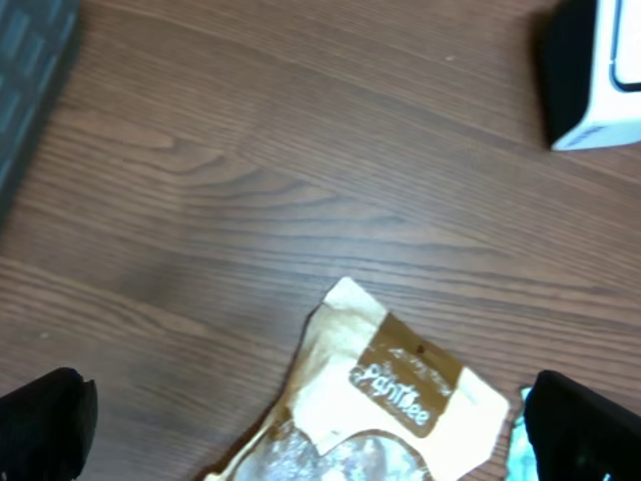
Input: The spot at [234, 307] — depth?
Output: Somewhere near 31.7 cm.
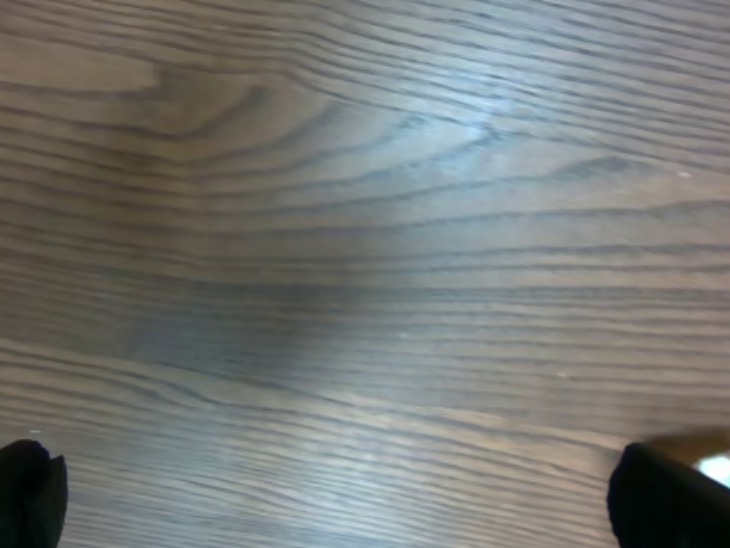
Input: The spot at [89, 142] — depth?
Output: Somewhere near 20.8 cm.
